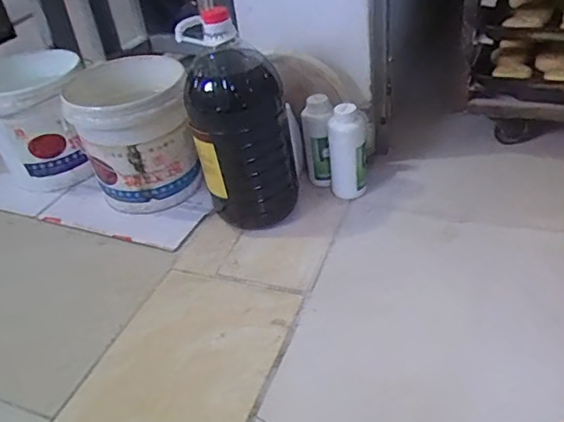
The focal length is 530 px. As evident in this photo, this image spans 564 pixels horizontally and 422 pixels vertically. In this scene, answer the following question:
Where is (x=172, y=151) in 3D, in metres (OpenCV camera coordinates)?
(-0.225, -0.123, 1.095)

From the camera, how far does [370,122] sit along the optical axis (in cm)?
118.0

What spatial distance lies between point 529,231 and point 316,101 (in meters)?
0.474

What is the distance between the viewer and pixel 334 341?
838 mm

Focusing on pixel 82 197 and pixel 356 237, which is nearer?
pixel 356 237

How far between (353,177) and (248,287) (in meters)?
0.316

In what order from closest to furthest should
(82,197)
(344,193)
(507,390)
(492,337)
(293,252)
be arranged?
1. (507,390)
2. (492,337)
3. (293,252)
4. (344,193)
5. (82,197)

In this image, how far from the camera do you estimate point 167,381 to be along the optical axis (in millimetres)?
816

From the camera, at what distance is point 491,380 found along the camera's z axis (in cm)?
75.5

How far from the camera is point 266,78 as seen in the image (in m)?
0.985

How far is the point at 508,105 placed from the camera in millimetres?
1099

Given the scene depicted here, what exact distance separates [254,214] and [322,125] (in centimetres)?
22.5

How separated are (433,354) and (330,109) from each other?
515 millimetres

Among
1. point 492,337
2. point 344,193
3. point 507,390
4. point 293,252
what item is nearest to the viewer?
point 507,390

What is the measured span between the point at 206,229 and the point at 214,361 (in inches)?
13.12

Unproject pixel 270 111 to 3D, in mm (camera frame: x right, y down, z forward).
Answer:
(-20, -178, 952)

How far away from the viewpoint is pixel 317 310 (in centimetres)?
89.0

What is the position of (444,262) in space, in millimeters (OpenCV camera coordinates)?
(293, 93, 957)

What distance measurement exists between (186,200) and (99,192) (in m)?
0.221

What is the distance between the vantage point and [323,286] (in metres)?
0.929

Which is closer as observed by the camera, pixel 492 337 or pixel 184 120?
pixel 492 337

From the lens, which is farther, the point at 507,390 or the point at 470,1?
the point at 470,1

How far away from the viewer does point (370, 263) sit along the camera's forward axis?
0.968 metres
